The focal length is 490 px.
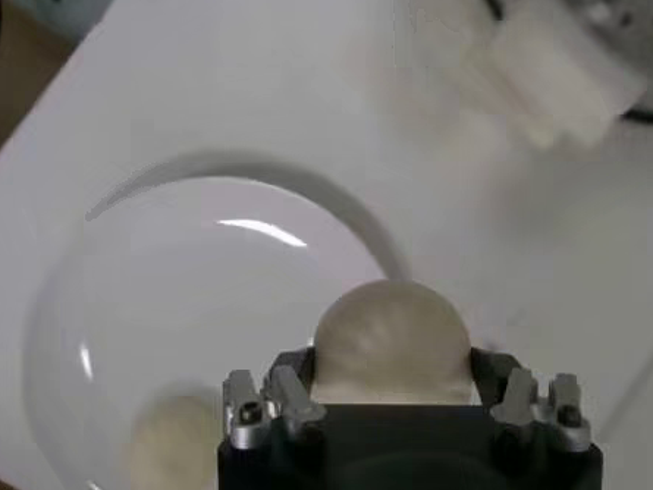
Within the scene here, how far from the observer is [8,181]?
41.9cm

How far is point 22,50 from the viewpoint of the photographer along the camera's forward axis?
1078 mm

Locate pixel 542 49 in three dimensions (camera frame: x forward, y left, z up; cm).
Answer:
(24.3, -11.2, 10.2)

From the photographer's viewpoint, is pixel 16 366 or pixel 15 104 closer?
pixel 16 366

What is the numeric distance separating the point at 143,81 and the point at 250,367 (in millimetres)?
260

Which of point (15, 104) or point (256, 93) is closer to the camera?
point (256, 93)

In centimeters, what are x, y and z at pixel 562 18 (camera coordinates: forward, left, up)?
(23.8, -12.0, 11.6)

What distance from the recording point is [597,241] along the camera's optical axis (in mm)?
456

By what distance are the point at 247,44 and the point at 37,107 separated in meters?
0.178

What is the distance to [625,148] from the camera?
1.477 ft

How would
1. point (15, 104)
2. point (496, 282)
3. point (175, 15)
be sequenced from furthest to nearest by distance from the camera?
point (15, 104) > point (496, 282) > point (175, 15)

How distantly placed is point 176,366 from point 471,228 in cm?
29.3

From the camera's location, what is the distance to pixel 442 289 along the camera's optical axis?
451 millimetres

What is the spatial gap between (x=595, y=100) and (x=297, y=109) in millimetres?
252

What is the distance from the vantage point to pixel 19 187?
0.420m

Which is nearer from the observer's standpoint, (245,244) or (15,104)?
(245,244)

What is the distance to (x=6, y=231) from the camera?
1.381ft

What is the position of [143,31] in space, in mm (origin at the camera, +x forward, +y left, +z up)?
(419, 151, 177)

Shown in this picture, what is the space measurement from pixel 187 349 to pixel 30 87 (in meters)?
0.925

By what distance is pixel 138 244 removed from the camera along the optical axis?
1.368 ft

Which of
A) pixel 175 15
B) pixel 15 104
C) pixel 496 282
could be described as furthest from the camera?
pixel 15 104

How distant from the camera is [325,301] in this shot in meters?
0.435
